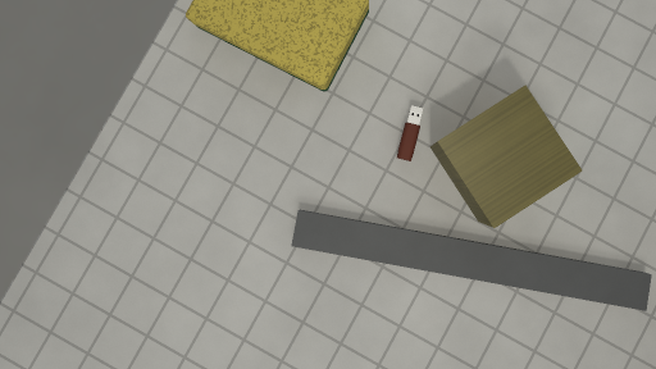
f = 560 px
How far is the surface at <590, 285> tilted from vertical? About 90 degrees
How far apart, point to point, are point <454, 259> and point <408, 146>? About 0.079 metres
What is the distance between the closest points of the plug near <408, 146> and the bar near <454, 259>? About 0.045 metres
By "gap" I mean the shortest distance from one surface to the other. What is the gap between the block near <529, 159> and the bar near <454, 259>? About 0.013 metres
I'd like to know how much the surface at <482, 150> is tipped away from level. About 0 degrees
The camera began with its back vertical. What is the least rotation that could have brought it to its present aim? About 85 degrees
